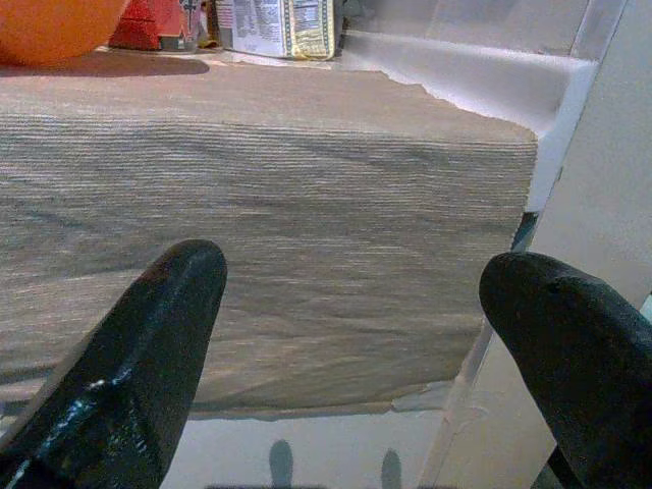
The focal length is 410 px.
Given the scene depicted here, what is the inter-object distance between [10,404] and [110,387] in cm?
22.7

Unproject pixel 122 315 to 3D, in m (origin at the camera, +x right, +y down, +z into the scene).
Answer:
(-0.033, 0.012, 0.065)

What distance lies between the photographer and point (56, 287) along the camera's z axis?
0.183m

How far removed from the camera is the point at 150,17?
37.9 centimetres

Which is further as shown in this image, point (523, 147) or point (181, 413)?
point (523, 147)

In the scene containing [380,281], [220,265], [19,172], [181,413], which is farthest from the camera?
[380,281]

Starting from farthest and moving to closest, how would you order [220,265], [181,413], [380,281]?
[380,281] → [220,265] → [181,413]

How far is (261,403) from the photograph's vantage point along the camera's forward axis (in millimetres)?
255

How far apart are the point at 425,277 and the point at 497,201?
5.1 centimetres

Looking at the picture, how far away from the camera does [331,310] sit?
0.708 feet

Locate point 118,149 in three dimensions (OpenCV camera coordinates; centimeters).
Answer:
(-8.1, -3.5, 15.7)

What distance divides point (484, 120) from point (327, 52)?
13.23 inches

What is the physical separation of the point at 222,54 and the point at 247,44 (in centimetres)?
3.3

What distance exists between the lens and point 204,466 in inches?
11.47

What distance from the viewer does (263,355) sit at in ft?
0.748

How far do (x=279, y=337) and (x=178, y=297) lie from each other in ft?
0.512

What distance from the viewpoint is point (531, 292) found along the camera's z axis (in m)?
0.084

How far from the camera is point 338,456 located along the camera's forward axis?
30.8 centimetres

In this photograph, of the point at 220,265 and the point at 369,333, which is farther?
the point at 369,333

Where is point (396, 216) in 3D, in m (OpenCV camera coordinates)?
(0.031, -0.011, 0.188)

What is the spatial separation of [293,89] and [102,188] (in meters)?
0.131

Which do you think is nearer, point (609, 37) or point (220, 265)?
point (220, 265)

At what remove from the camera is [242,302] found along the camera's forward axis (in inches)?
8.08
